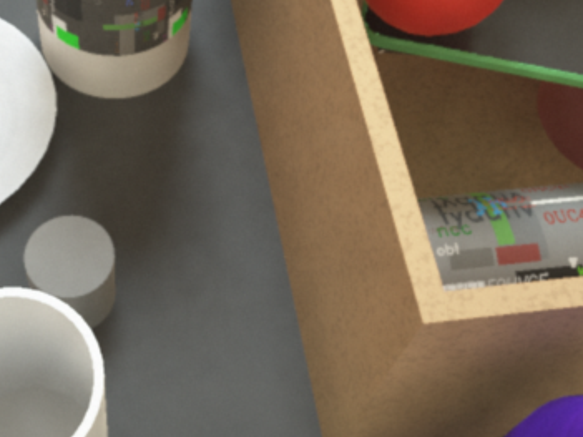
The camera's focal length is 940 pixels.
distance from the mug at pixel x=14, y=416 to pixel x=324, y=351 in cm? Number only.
14.6
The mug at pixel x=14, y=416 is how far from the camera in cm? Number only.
43.6
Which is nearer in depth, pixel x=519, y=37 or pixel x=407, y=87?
pixel x=519, y=37
